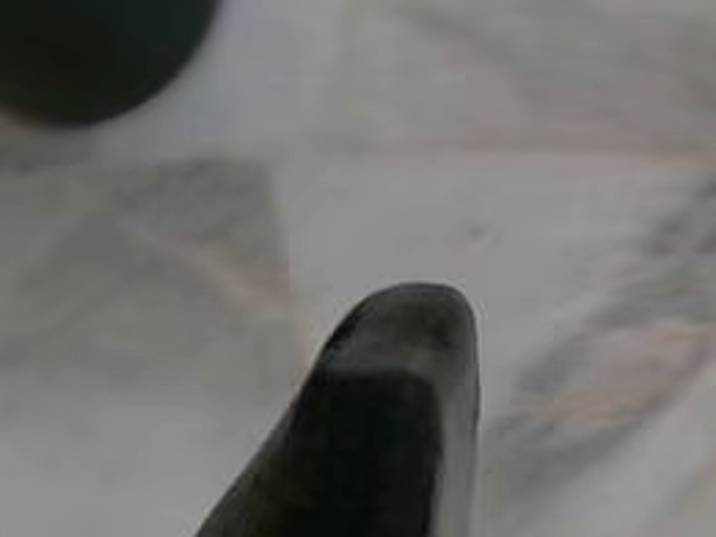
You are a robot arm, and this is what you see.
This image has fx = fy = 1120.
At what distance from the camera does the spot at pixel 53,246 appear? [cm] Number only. 86.5
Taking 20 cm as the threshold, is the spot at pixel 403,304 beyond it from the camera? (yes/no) no
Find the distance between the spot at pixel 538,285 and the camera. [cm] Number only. 73.5
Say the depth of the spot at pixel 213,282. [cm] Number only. 82.3
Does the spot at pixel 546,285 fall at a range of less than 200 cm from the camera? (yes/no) yes
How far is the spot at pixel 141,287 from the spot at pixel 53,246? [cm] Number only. 8.0
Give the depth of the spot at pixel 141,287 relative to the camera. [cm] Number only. 84.0
